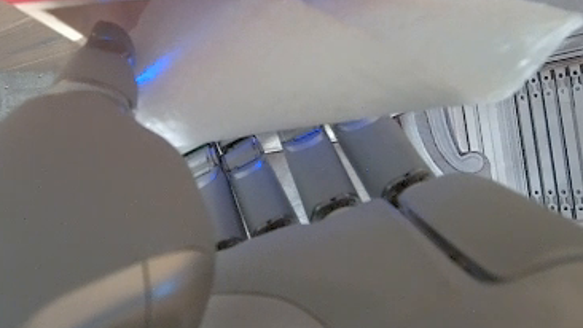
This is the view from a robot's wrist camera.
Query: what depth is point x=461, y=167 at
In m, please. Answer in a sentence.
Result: From the viewpoint of this photo, point x=461, y=167 is 0.559 m away.
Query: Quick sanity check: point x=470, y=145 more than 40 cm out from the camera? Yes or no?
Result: yes
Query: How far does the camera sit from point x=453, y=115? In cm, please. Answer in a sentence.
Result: Along the camera's viewing axis, point x=453, y=115 is 54.9 cm out.
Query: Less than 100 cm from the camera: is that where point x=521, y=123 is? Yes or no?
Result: yes
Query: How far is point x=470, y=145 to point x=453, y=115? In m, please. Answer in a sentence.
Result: The estimated distance from point x=453, y=115 to point x=470, y=145 is 0.045 m.
